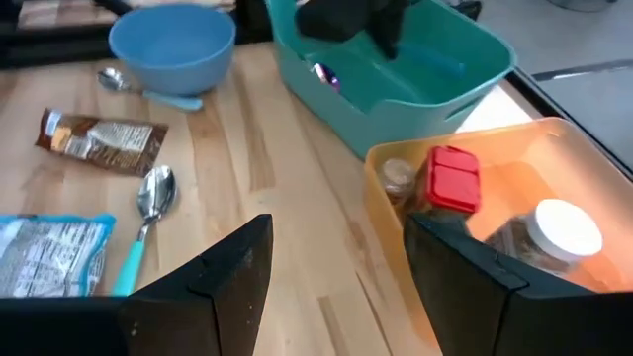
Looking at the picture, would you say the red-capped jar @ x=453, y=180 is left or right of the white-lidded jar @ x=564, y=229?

Left

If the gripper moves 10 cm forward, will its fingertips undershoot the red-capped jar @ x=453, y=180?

Yes

